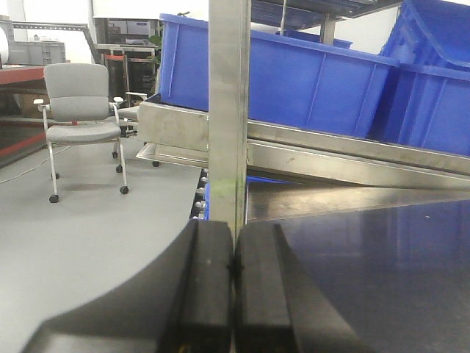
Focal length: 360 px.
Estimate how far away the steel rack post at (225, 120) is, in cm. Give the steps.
Actual span ≈ 5.9 cm
Edge pixels: (208, 120), (247, 120)
Span in the image = 247 - 208 = 39 px
Depth = focal length × actual span / span in the image = 360 × 5.9 / 39 = 54.5 cm
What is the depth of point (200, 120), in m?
0.638
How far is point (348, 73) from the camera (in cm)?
71.7
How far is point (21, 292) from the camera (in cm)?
153.1
